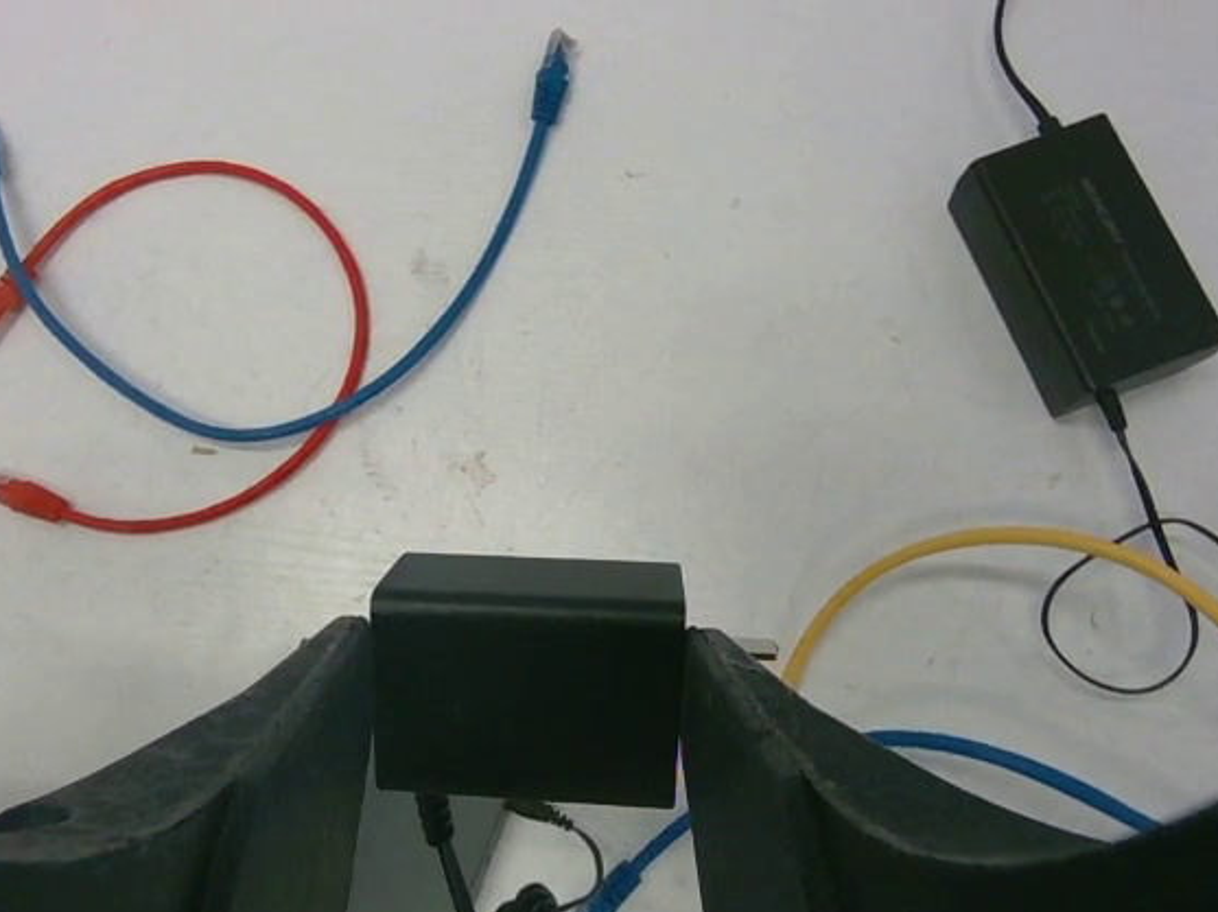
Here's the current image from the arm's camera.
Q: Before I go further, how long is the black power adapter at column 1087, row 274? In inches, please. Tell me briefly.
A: Physically, the black power adapter at column 1087, row 274 is about 4.2 inches in length.
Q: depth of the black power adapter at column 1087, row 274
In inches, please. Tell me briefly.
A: From the lens, the black power adapter at column 1087, row 274 is about 14.3 inches away.
